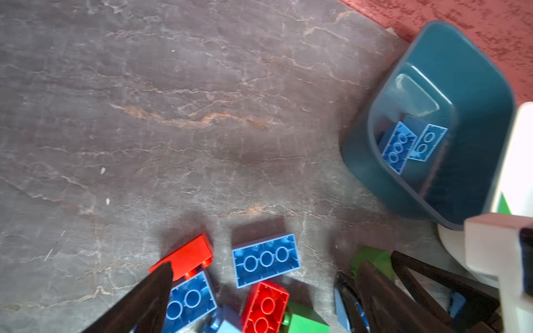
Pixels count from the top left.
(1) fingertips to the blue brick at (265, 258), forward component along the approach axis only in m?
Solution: Only counting the approach direction, the blue brick at (265, 258) is forward of the fingertip plane by 0.065m.
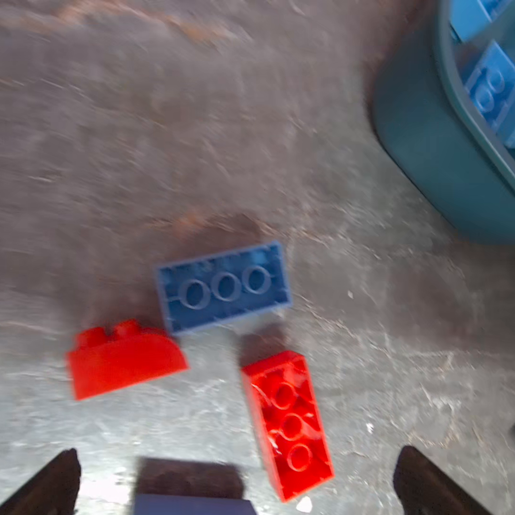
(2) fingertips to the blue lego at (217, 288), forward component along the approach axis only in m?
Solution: Only counting the approach direction, the blue lego at (217, 288) is forward of the fingertip plane by 0.079m.
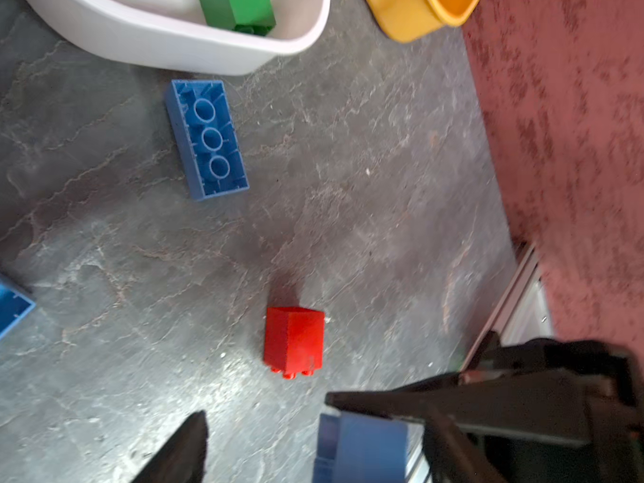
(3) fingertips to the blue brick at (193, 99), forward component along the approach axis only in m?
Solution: Only counting the approach direction, the blue brick at (193, 99) is forward of the fingertip plane by 0.151m.
